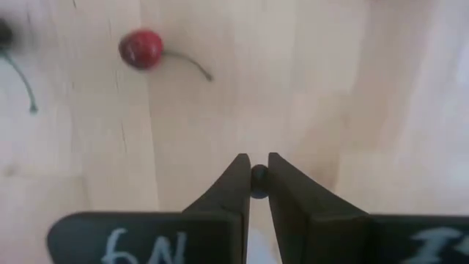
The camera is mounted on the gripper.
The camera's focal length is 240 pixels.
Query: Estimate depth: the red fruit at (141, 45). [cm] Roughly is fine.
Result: Estimated at 13 centimetres.
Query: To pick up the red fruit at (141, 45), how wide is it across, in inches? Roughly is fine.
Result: 1 inch, roughly.
